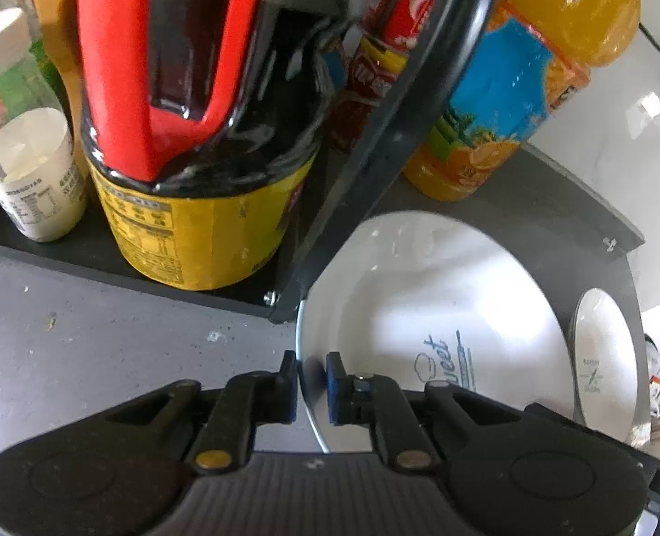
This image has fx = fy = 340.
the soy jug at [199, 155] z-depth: 3 inches
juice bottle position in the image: [516, 92]
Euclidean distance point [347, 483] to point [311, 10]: 4 inches
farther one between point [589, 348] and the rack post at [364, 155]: Point [589, 348]
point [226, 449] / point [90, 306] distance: 6 inches
